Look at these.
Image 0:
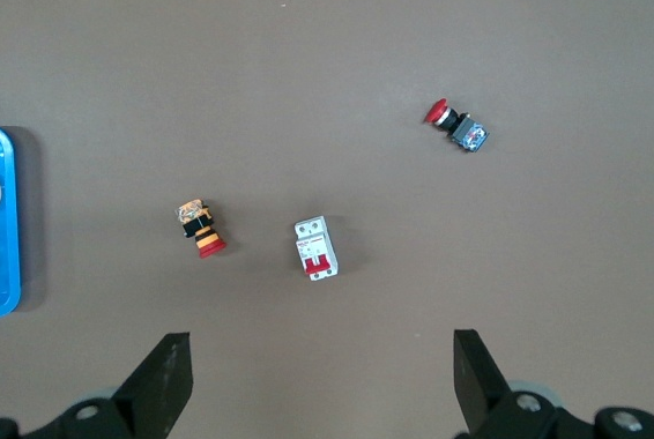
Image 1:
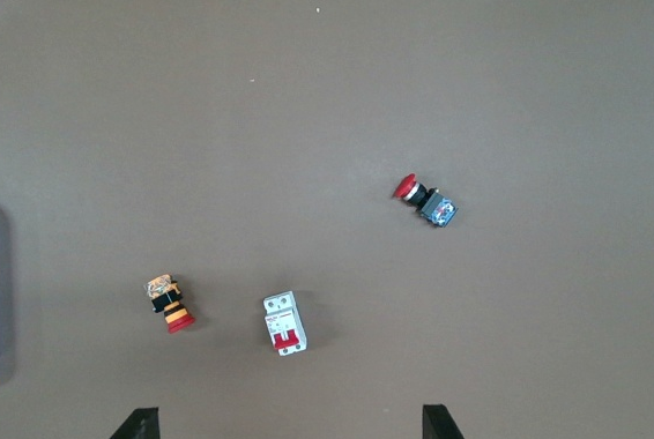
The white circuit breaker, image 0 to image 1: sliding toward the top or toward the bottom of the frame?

Toward the bottom.

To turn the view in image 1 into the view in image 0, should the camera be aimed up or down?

Down.

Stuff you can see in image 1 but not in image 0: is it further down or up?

Up.

